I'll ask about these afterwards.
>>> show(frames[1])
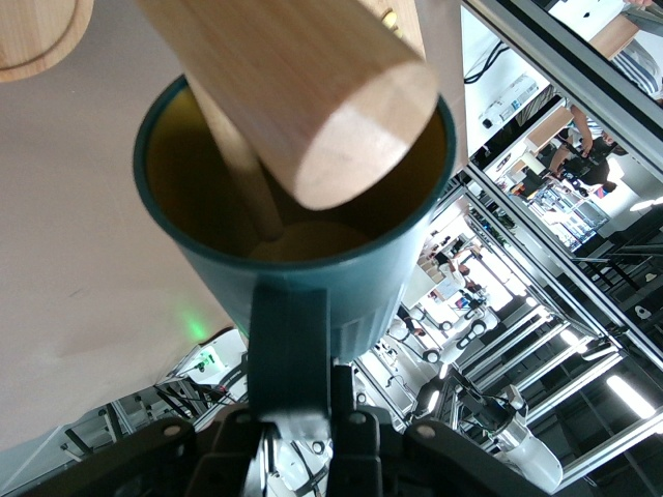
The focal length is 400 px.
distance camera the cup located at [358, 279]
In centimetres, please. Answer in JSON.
{"value_cm": 9.6}

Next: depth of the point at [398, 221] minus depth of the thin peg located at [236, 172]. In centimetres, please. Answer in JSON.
{"value_cm": 2.3}

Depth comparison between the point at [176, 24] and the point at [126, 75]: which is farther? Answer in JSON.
{"value": "point at [126, 75]"}

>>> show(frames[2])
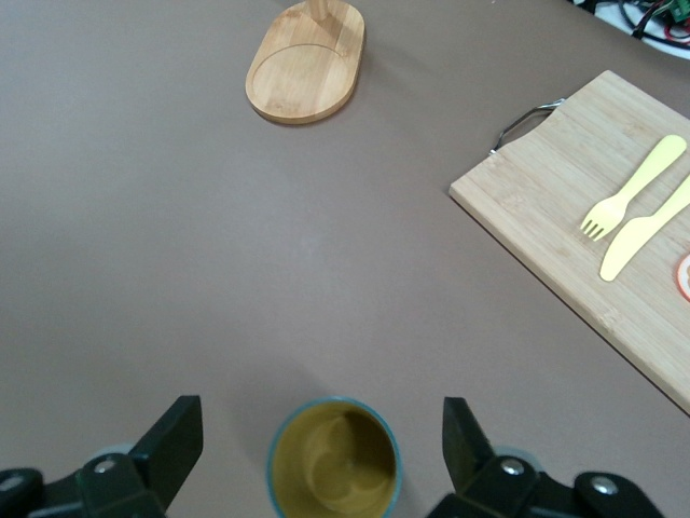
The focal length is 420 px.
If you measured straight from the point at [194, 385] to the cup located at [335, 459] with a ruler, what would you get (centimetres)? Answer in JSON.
{"value_cm": 14.2}

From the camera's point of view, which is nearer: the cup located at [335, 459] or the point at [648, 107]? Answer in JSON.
{"value": "cup located at [335, 459]"}

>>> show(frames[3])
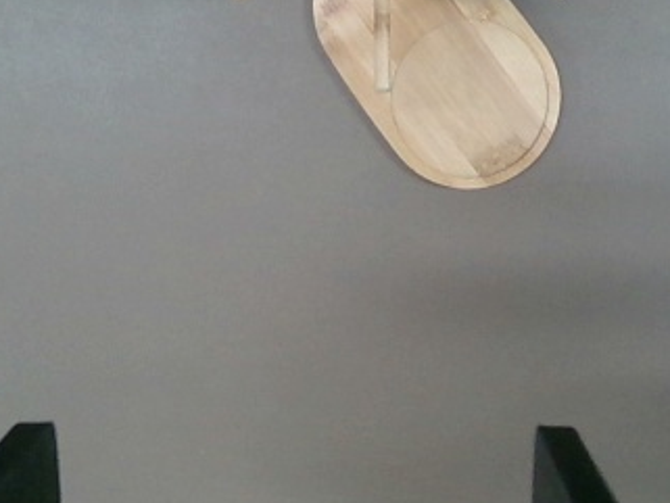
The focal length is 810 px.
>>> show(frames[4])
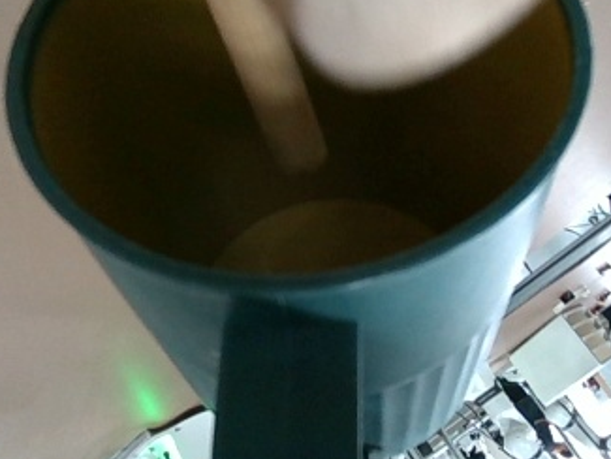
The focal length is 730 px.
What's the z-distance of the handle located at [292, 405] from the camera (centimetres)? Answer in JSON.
{"value_cm": 9.5}

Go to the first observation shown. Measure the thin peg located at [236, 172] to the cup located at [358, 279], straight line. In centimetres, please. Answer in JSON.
{"value_cm": 5.7}

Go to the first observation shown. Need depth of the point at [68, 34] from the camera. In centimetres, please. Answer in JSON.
{"value_cm": 28.8}

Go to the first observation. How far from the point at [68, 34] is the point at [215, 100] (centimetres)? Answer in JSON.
{"value_cm": 29.5}

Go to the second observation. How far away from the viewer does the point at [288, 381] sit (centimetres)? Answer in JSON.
{"value_cm": 36.7}

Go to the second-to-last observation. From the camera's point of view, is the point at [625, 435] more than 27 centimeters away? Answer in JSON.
{"value": true}

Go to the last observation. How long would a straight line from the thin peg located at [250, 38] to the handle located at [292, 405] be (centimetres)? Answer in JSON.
{"value_cm": 6.1}

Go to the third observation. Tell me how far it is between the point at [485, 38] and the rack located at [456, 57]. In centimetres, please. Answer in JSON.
{"value_cm": 2.6}

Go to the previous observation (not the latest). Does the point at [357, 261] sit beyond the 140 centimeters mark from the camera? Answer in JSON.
{"value": false}

